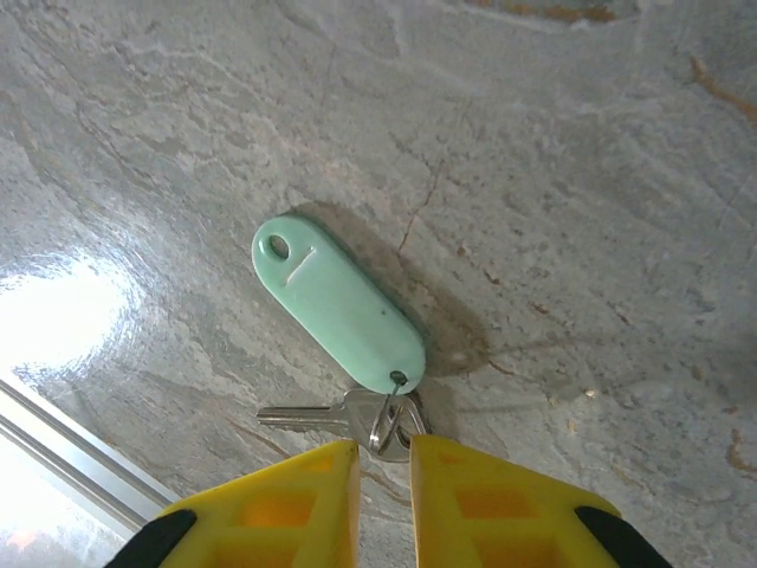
What are the components, in cm, of the vector that starts at the fingertips and ends at the key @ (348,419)? Use camera axes x right, y down, z forward. -> [-0.9, 0.0, 2.7]
Please report the offset of the smooth oblong mint-green tag from the fingertips as a signed x, y, z triple in cm along the camera axes x right, y down, z forward. -> [-1.8, -3.9, 0.8]
